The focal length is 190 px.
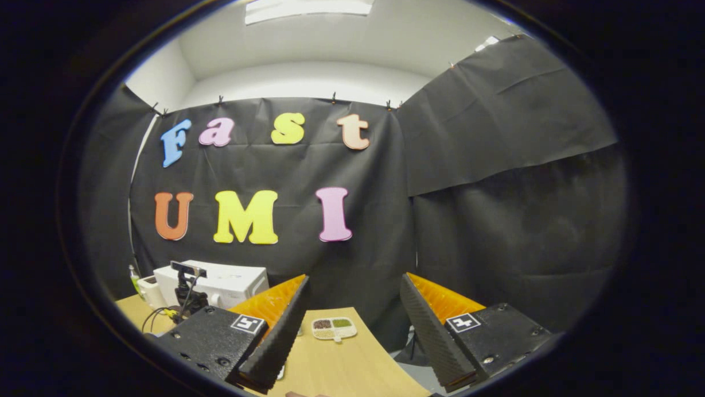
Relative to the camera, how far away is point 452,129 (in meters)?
0.714

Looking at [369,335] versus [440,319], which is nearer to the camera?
[440,319]

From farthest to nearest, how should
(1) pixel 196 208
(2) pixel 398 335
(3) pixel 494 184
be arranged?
1. (2) pixel 398 335
2. (1) pixel 196 208
3. (3) pixel 494 184

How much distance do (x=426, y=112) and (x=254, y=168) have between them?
99.3 centimetres

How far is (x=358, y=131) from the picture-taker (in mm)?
1057

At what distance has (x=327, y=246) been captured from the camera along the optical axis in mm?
876

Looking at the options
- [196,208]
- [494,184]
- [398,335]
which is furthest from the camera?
[398,335]

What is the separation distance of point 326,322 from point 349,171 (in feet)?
2.719

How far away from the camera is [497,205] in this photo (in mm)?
536

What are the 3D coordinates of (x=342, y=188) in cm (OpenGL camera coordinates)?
(-5.0, 5.7, -94.7)

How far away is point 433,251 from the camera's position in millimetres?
839

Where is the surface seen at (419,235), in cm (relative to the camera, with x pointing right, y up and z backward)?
(36.6, -22.4, -94.6)

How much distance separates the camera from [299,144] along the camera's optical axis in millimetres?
963

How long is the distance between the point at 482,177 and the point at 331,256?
0.789m

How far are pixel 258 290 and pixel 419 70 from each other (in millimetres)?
2780

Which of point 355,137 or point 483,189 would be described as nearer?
point 483,189

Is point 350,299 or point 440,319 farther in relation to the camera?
point 350,299

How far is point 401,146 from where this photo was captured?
1.089m

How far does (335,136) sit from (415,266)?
96.0cm

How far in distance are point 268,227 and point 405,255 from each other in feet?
2.448

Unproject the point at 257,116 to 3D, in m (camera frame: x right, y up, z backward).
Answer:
(-0.564, 0.566, -0.914)

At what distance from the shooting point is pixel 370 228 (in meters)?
0.968

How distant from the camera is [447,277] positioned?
733mm
